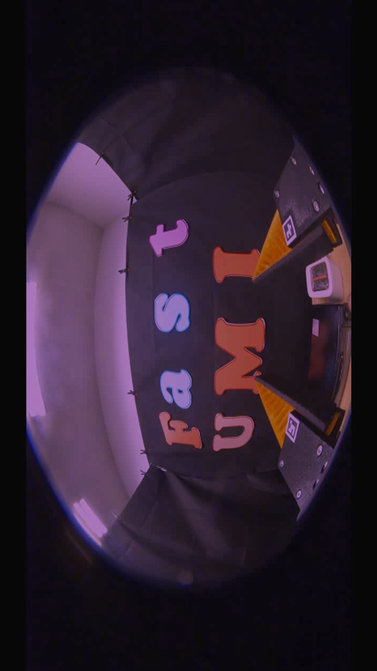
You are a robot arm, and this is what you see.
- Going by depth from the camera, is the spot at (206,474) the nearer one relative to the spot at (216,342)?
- No.
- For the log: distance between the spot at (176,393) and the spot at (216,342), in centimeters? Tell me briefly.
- It comes to 34.6 centimetres.
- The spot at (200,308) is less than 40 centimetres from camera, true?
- No.
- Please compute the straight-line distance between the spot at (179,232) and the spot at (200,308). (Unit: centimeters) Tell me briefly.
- My estimate is 38.6 centimetres.
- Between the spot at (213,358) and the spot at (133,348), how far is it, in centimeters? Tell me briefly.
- Around 47.8 centimetres, point to point.
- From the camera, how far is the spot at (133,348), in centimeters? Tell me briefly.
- Maybe 88.0 centimetres.
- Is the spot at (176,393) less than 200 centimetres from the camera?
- Yes.
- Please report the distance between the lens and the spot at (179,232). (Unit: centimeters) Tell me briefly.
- That's 71.8 centimetres.
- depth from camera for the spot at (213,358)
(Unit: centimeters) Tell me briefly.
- About 74.0 centimetres.
